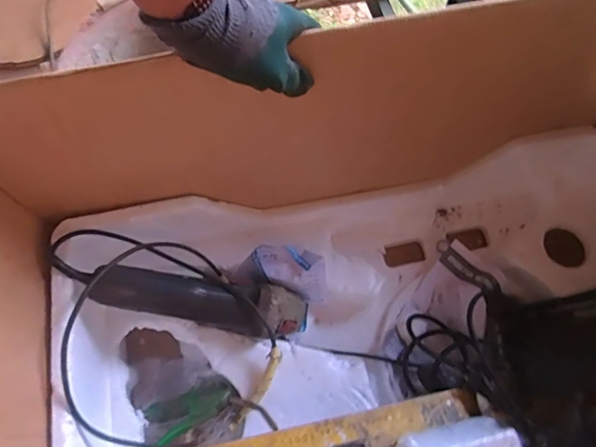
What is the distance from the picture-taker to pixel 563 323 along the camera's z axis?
65.6cm

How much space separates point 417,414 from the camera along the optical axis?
0.578 meters

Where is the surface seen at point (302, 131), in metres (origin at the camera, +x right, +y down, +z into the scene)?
(0.007, -0.123, 0.654)

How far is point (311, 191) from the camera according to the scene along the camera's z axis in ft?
2.238

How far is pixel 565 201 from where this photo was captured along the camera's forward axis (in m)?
0.722

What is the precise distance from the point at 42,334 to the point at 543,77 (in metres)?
0.636

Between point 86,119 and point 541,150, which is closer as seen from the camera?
point 86,119

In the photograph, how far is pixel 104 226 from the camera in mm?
601

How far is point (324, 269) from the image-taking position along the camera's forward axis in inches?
26.43

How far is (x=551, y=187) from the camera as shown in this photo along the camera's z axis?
723 mm

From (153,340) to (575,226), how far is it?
0.657 meters

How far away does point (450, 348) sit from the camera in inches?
26.56

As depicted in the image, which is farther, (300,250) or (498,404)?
(300,250)

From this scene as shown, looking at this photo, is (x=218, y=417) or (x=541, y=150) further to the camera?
(x=541, y=150)

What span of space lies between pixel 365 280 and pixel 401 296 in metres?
0.076

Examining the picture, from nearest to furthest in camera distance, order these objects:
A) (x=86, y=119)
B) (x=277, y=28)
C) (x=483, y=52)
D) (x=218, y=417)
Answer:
(x=277, y=28)
(x=86, y=119)
(x=483, y=52)
(x=218, y=417)

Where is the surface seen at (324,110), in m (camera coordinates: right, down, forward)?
(0.035, -0.149, 0.643)

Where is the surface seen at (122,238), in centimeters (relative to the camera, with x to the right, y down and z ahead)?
(-21.6, 1.9, 62.0)

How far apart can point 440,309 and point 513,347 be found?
11.8 centimetres

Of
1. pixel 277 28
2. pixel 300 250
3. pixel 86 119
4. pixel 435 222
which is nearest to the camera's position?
pixel 277 28

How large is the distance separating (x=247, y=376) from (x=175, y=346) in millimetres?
146

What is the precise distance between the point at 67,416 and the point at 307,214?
1.226 ft

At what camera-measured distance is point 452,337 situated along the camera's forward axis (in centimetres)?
68.3
